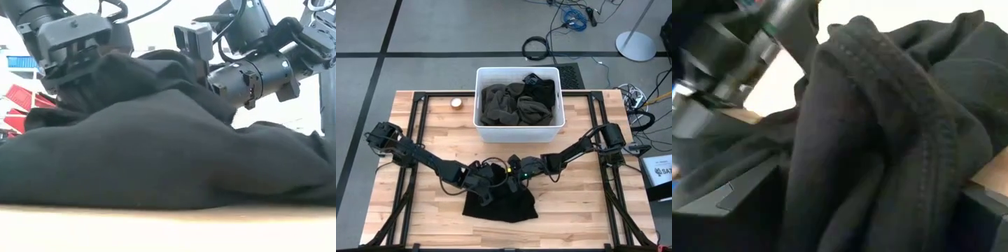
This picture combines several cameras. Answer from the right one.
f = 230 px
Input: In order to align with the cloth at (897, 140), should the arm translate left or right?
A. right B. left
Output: A.
